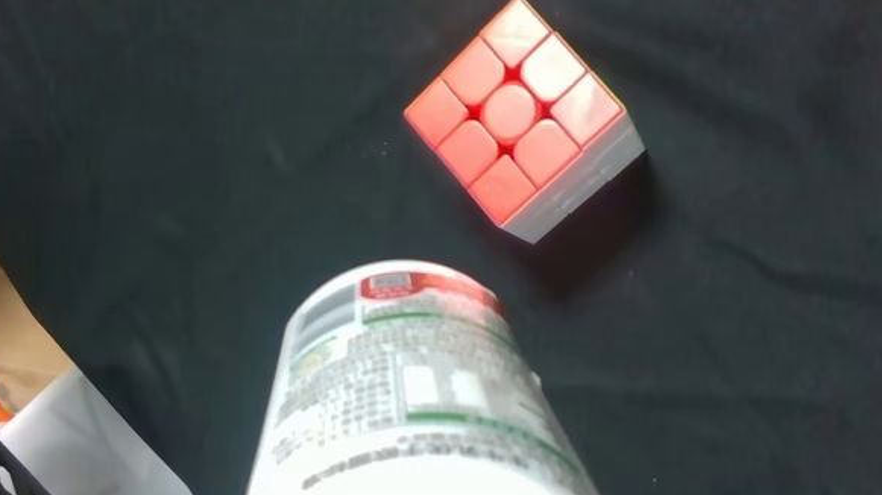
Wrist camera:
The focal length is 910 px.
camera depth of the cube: 31 centimetres.
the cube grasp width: 7 centimetres.
